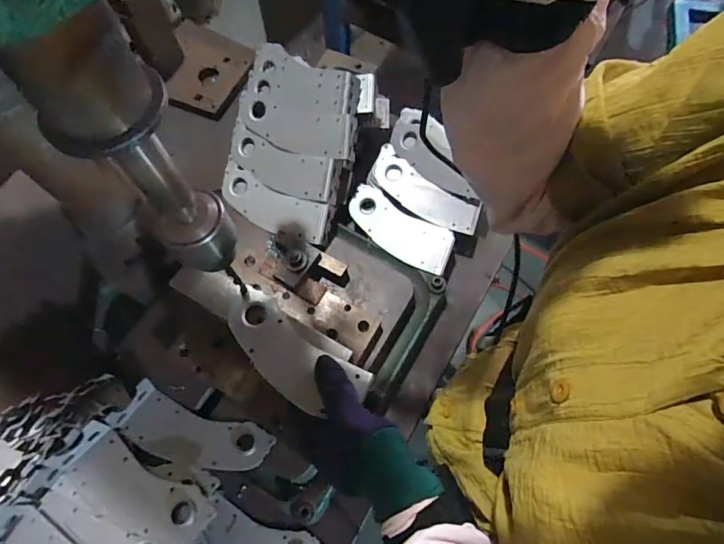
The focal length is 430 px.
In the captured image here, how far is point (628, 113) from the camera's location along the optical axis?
0.874ft

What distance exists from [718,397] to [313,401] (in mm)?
323

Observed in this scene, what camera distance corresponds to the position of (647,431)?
0.198m

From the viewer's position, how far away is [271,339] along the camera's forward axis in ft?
1.481

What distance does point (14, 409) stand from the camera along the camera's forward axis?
55.8 centimetres

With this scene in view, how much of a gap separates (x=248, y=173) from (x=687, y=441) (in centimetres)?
59.6

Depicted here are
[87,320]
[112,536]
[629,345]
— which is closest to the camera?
[629,345]

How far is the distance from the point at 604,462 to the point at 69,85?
11.81 inches

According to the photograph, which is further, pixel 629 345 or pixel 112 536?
pixel 112 536

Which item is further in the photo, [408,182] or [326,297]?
[408,182]

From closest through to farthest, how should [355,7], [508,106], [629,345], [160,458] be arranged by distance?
[629,345] → [508,106] → [160,458] → [355,7]

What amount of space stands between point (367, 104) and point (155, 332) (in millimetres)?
443

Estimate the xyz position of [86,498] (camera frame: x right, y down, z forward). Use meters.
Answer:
(-0.296, 0.244, 0.466)

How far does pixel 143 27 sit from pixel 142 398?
2.053 feet

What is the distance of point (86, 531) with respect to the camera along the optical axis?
1.462 ft

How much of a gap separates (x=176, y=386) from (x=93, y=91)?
0.440 m

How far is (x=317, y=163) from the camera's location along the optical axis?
61.0 centimetres

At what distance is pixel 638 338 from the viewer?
22.3 centimetres

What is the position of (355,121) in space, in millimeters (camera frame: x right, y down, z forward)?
(-9, -212, 611)

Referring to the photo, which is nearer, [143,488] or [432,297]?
[143,488]

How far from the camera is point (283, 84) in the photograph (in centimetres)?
63.8

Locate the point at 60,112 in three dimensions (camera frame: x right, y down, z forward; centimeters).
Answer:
(-13.3, -7.1, 19.2)

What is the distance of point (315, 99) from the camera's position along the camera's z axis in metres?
0.619
